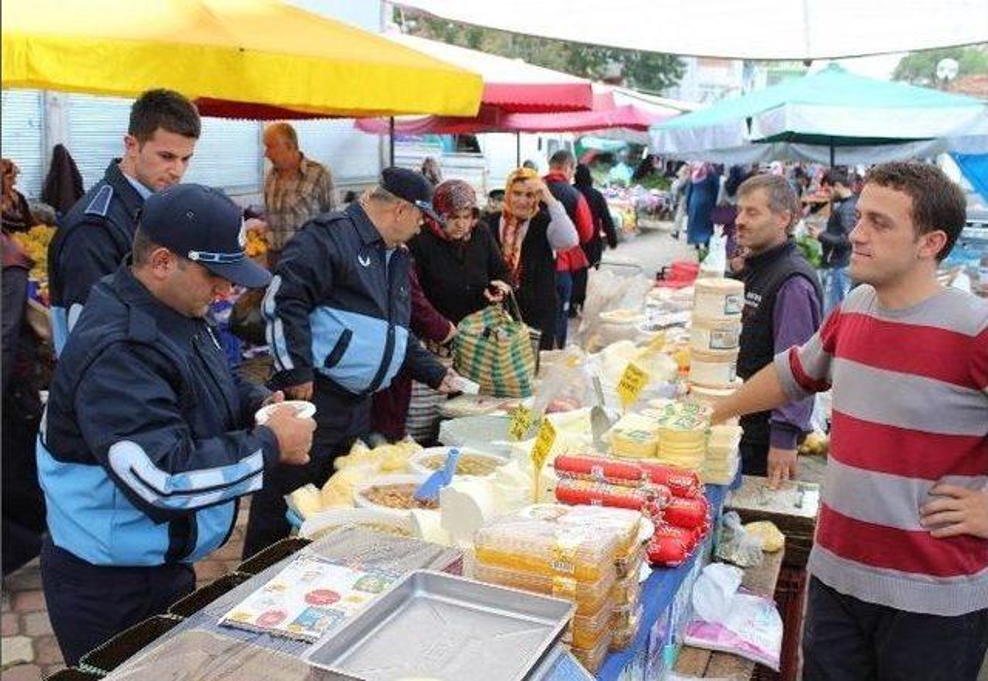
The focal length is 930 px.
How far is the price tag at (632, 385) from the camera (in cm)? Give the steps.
Opposite edges: (641, 367), (619, 404)
Real size ~ 16.2 cm
Size in pixels = sqrt((641 - 619)**2 + (404 - 367)**2) = 43 px
Distance = focal length * real size / size in pixels = 930 * 16.2 / 43 = 350.4 cm
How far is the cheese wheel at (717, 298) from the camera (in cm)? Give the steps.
Opposite edges: (692, 298), (744, 298)
Real size ~ 22.3 cm
Size in pixels = 744 - 692 = 52 px
Distance = focal length * real size / size in pixels = 930 * 22.3 / 52 = 398.8 cm
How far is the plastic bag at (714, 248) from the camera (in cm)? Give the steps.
Opposite edges: (715, 224), (712, 276)
Real size ~ 27.0 cm
Size in pixels = sqrt((715 - 712)**2 + (276 - 224)**2) = 52 px
Distance = focal length * real size / size in pixels = 930 * 27.0 / 52 = 482.9 cm
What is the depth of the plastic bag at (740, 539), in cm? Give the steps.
Opposite edges: (735, 511), (736, 565)
Real size ~ 20.8 cm
Size in pixels = sqrt((736 - 735)**2 + (565 - 511)**2) = 54 px
Distance = focal length * real size / size in pixels = 930 * 20.8 / 54 = 358.2 cm
